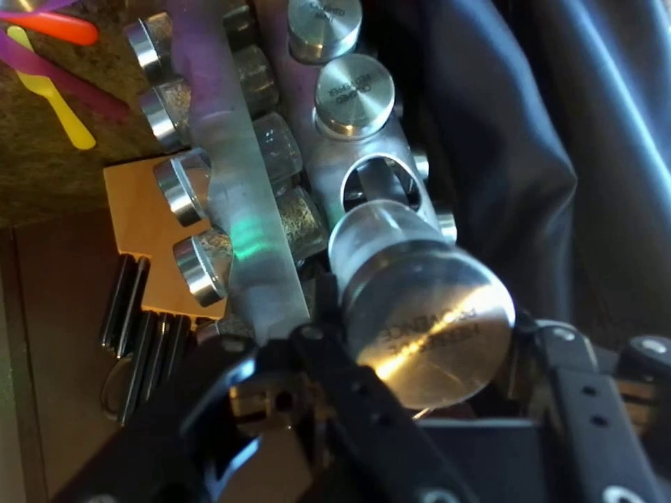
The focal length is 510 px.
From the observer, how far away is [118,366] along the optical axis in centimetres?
58.0

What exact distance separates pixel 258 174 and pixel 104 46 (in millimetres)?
237

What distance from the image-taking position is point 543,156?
1.147 ft

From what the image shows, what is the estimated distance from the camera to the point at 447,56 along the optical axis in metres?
0.32

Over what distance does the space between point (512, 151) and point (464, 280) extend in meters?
0.24

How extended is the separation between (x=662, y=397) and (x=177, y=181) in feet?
0.89

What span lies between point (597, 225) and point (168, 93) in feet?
1.03

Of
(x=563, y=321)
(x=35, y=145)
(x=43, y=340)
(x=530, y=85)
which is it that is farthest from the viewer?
(x=43, y=340)

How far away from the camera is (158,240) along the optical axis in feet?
1.85

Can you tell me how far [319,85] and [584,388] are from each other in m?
0.22

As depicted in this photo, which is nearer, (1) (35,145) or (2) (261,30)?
(2) (261,30)

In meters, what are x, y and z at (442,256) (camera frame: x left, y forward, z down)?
(-0.028, 0.138, 0.001)

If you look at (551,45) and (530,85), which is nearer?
(530,85)

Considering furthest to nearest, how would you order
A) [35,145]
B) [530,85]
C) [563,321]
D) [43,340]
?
1. [43,340]
2. [35,145]
3. [563,321]
4. [530,85]

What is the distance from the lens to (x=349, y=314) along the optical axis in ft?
0.46

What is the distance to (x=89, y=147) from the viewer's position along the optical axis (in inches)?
21.32

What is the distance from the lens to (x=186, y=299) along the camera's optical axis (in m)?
0.55

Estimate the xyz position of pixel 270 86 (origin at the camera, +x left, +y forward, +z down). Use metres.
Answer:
(0.043, 0.334, -0.108)

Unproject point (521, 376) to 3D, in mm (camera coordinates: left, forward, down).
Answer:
(-48, 136, 33)

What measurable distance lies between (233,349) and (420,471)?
54 millimetres

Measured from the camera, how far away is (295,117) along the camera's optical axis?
0.32 m

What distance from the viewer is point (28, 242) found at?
0.65 m

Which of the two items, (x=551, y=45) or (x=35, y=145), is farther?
(x=35, y=145)
